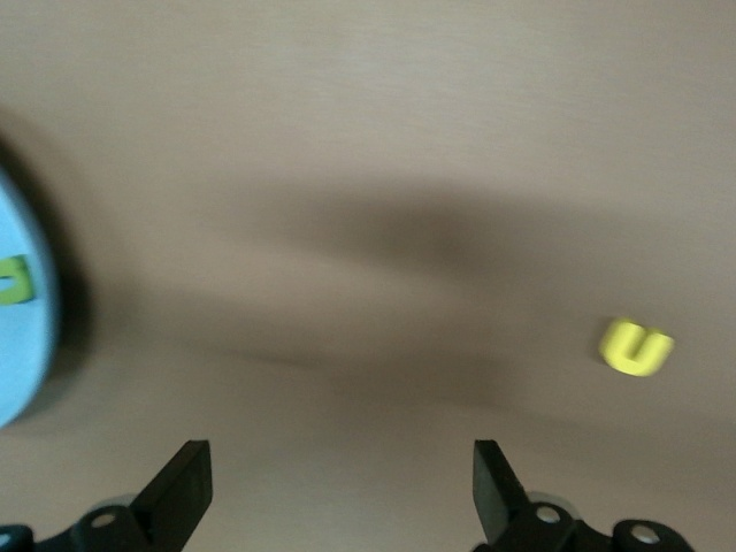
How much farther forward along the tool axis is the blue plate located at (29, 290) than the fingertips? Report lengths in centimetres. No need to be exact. Around 7 centimetres forward.
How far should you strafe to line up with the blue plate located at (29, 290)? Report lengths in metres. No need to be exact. Something like 0.17 metres to the left.
